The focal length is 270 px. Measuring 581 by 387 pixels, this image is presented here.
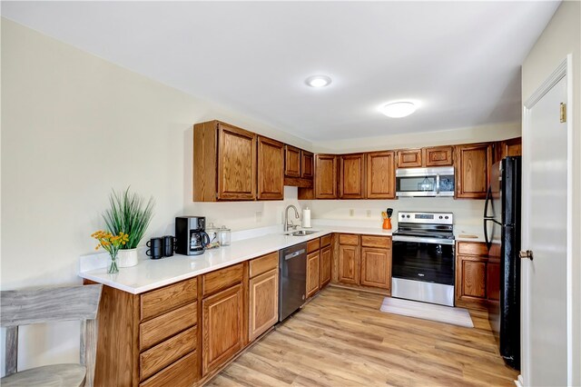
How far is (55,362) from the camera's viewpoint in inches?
67.5

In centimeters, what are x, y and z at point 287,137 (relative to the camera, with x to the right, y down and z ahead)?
(-5, -88, 423)

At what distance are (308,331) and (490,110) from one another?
126 inches

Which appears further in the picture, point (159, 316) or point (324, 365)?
point (324, 365)

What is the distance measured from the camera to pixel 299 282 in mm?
3176

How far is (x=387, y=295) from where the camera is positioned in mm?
3744

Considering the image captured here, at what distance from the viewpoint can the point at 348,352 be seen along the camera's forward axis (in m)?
2.40

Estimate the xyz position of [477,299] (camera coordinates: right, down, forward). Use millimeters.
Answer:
(2302, 1299, 3293)

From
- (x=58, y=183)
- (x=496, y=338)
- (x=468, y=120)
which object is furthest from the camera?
(x=468, y=120)

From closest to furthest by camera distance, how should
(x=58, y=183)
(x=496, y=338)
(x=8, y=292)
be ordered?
(x=8, y=292), (x=58, y=183), (x=496, y=338)

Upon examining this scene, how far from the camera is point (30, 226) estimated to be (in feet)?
5.37

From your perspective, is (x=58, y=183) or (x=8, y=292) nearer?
(x=8, y=292)

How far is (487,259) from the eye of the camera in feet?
9.78

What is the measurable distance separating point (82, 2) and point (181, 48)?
0.55m

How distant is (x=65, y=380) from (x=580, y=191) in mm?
2628

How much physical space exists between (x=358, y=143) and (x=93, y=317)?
4.18 meters

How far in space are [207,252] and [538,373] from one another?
8.26ft

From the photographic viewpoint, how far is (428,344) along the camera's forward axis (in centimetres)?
254

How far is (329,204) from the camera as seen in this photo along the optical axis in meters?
4.85

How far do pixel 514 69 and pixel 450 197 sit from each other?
7.07 feet

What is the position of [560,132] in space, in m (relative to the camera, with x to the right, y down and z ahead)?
(1.42, -0.32, 1.41)

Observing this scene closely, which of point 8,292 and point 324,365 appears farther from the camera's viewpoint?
point 324,365

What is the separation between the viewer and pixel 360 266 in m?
3.91
